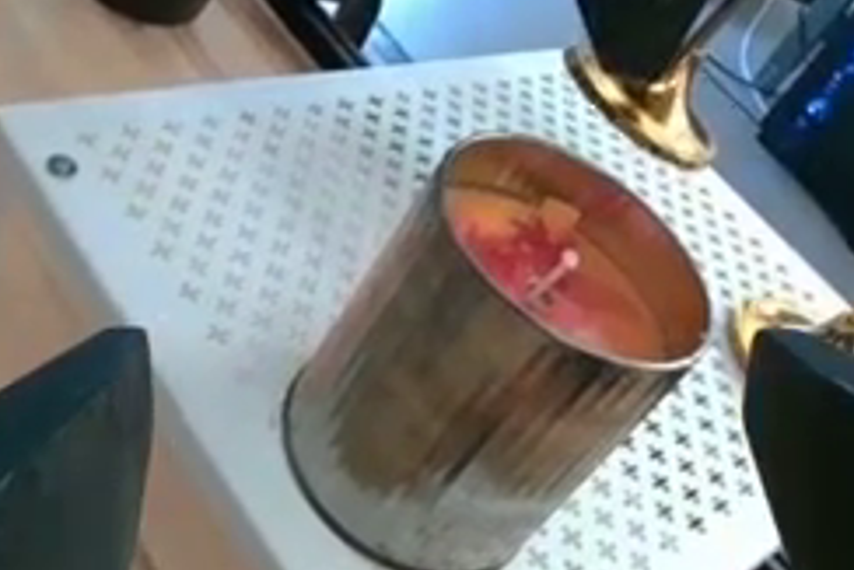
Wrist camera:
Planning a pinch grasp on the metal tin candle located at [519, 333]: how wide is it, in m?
0.070 meters
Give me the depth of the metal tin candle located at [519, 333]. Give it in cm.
24.1 centimeters
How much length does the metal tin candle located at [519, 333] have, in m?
0.114 meters
